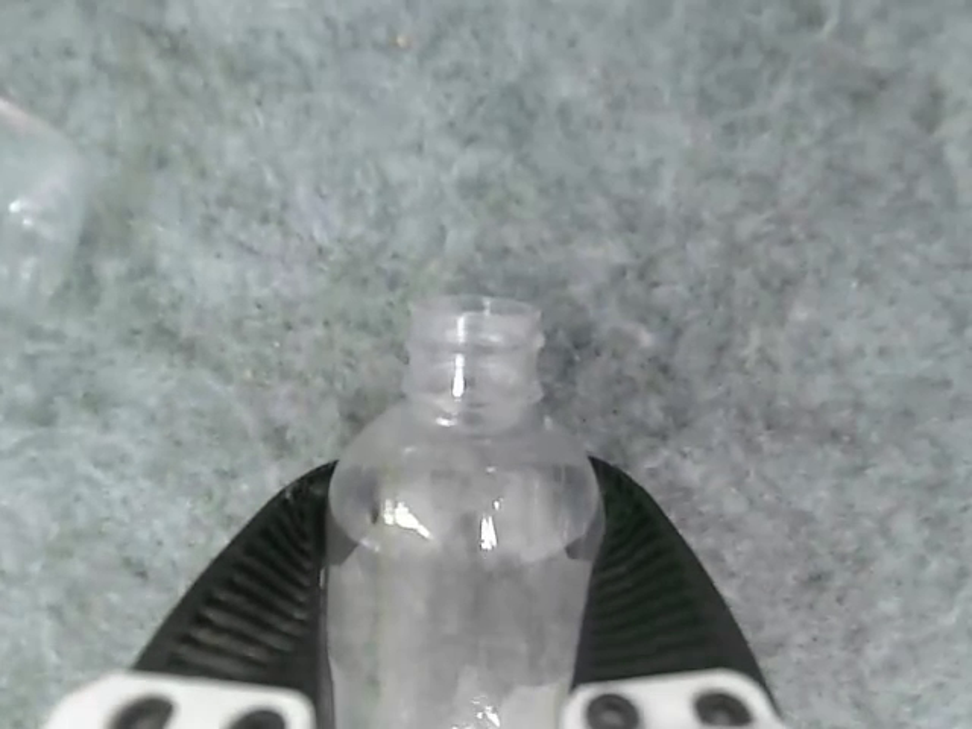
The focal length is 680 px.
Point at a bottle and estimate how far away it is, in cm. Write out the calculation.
Position in the image: (41, 170)
Endpoints: (43, 122), (43, 302)
Span in the image = 302 − 122 = 180 px
Real span ≈ 2.8 cm
Depth = focal length × real span ÷ span in the image = 680 × 2.8 ÷ 180 = 10.6 cm
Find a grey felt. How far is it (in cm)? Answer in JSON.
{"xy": [723, 189], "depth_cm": 11.1}
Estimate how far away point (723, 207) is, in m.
0.112
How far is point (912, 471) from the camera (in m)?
0.128
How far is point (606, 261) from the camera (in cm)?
11.3
